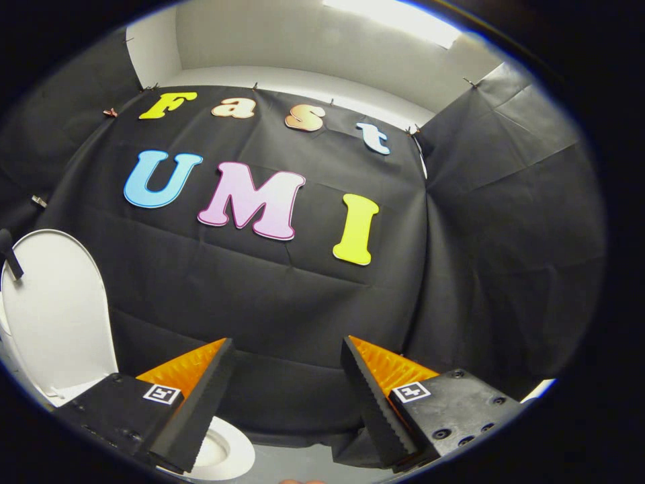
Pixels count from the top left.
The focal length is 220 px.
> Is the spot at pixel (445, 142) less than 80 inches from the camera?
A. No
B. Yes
B. Yes
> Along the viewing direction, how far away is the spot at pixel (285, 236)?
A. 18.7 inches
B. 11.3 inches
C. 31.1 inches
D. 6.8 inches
C. 31.1 inches
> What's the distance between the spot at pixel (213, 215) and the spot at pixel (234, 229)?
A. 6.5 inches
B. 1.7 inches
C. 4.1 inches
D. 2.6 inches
C. 4.1 inches
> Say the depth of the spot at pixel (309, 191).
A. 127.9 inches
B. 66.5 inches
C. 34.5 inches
C. 34.5 inches
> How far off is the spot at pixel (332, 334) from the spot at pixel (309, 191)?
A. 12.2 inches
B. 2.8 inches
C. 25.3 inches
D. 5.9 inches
C. 25.3 inches
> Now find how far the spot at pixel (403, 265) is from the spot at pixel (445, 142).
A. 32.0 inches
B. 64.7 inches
A. 32.0 inches
